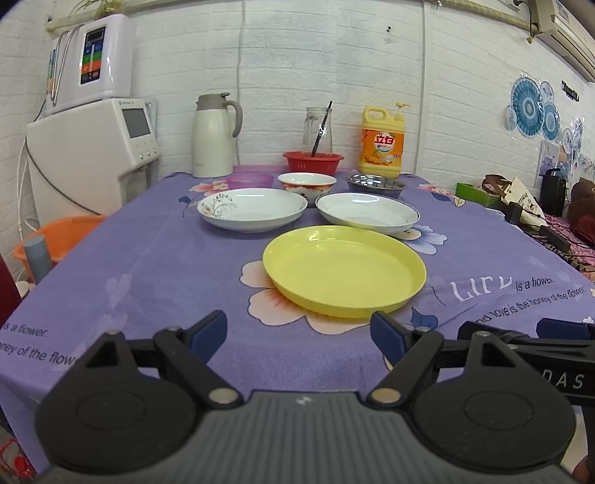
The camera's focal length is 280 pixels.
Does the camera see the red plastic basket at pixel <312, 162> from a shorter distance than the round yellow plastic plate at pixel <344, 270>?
no
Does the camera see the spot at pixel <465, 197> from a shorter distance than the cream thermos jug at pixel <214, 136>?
no
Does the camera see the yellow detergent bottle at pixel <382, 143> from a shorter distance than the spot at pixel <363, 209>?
no
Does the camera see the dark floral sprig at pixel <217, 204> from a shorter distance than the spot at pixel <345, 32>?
yes
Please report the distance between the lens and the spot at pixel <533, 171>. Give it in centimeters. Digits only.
106.8
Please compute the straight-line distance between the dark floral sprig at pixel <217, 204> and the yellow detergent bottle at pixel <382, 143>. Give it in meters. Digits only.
0.591
